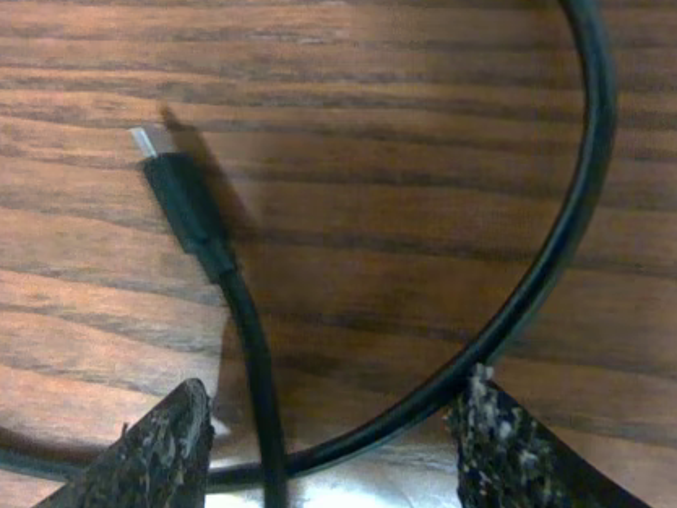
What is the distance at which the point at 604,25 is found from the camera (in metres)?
0.095

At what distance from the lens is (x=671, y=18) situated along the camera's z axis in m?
0.094

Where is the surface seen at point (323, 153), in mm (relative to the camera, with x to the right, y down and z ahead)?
(-3, -20, 102)

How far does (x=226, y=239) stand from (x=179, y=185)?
0.54 inches

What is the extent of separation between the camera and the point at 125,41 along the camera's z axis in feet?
0.341

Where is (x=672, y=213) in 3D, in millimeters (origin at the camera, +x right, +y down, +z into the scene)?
(60, -7, 96)

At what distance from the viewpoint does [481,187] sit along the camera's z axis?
0.326ft

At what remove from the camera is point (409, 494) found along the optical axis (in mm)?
104

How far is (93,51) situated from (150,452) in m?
0.081

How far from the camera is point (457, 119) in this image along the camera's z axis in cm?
9.9

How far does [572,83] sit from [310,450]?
8.5 centimetres

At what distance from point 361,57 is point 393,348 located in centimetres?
5.6

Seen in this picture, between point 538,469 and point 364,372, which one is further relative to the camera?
point 364,372

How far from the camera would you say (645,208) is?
0.097 metres

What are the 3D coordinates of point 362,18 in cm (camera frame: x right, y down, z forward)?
(0.5, -4.5, 9.9)

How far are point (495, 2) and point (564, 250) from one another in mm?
47

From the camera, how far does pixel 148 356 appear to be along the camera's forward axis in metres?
0.108

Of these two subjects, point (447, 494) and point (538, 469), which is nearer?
point (538, 469)

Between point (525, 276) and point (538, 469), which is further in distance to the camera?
point (525, 276)

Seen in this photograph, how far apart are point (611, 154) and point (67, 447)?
124mm

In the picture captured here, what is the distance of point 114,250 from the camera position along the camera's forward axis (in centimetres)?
10.7
